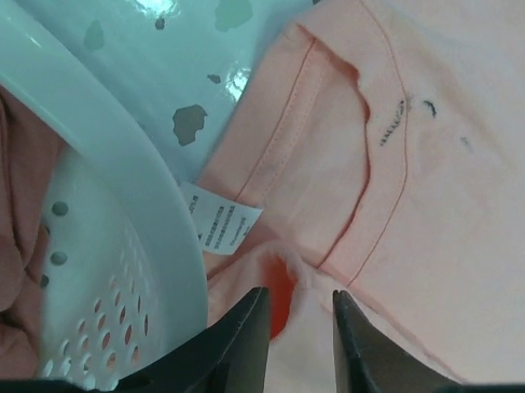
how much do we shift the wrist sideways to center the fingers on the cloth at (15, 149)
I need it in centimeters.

left by 8.6 cm

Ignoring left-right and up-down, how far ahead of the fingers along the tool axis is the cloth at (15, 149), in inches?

approximately 0.9 in

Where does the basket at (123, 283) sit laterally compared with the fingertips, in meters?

left by 0.063 m

